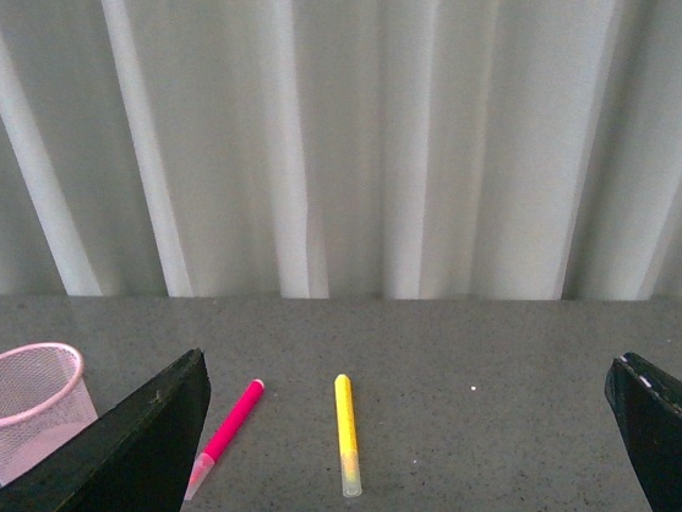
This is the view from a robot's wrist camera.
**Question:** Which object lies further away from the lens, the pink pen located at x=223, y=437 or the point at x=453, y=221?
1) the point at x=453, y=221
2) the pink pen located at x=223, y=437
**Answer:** 1

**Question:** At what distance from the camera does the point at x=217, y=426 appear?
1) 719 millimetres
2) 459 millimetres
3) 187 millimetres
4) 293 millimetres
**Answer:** 2

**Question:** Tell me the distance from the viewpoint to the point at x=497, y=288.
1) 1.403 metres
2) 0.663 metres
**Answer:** 2

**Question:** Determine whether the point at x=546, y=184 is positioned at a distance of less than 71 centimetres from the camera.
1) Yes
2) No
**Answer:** 1

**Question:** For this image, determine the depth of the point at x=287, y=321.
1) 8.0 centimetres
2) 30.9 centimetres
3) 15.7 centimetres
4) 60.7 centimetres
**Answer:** 4

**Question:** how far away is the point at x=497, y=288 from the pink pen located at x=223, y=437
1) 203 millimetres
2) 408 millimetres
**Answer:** 2

